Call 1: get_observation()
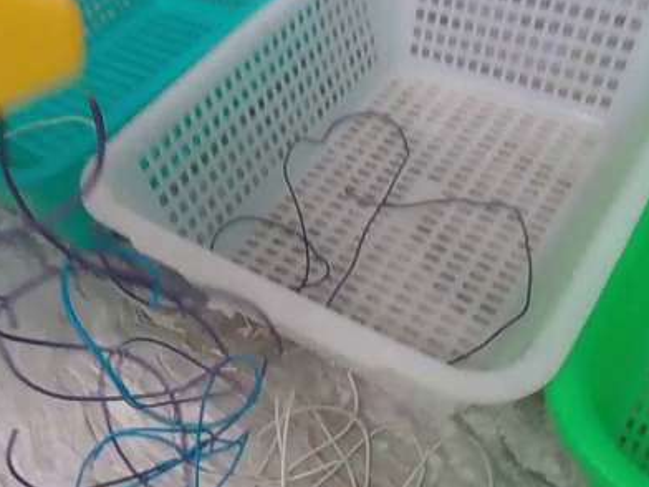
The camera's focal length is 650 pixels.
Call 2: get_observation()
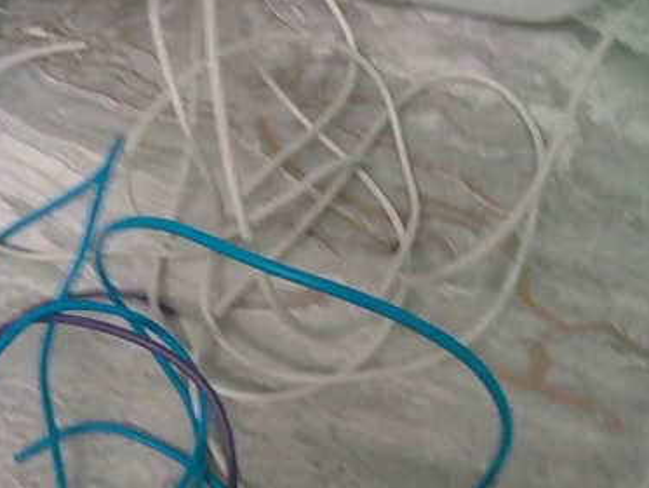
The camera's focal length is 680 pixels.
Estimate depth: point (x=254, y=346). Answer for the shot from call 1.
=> Roughly 39 centimetres.
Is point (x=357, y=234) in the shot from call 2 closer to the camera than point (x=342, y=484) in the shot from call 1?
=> Yes.
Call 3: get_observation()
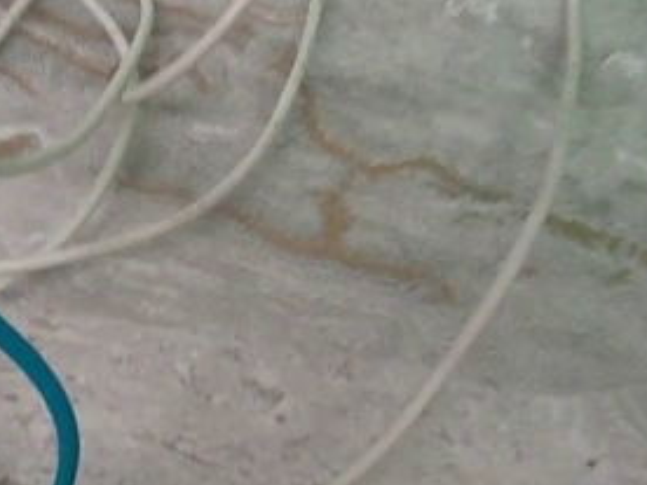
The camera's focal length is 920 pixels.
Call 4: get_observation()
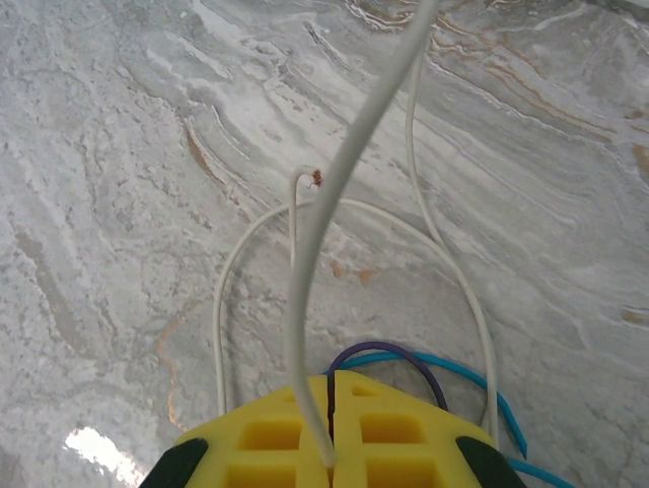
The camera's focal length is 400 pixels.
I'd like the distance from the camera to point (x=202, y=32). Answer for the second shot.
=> Roughly 19 centimetres.
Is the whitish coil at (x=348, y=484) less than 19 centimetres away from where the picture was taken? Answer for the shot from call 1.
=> No.
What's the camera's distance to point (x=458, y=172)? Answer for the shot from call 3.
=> Roughly 13 centimetres.
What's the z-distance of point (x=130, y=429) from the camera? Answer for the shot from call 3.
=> Roughly 11 centimetres.
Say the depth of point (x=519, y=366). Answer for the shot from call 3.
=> Roughly 12 centimetres.
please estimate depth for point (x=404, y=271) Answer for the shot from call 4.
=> Roughly 11 centimetres.
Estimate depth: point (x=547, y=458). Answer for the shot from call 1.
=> Roughly 34 centimetres.
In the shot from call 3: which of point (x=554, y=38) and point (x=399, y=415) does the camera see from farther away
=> Point (x=554, y=38).
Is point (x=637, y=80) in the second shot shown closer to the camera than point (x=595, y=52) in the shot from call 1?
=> Yes.
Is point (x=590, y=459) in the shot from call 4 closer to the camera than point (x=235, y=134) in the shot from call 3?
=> Yes.
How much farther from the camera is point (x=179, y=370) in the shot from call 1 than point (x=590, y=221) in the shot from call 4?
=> 28 centimetres.
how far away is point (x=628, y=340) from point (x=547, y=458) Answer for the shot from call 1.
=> Roughly 8 centimetres.
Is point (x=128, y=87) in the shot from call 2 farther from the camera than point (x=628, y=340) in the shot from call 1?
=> No.
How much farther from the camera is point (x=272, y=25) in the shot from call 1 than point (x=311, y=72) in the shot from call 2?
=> 27 centimetres.
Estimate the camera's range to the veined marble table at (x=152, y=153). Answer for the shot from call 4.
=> Roughly 12 centimetres.
